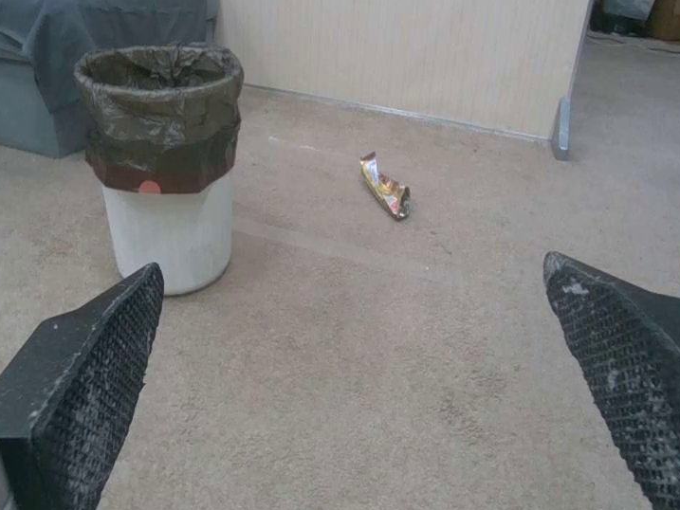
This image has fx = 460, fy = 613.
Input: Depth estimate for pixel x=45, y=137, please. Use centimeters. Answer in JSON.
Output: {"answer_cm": 109.3}
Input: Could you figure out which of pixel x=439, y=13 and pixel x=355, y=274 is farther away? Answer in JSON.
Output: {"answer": "pixel x=439, y=13"}
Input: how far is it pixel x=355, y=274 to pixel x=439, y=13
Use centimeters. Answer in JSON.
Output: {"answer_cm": 93.2}
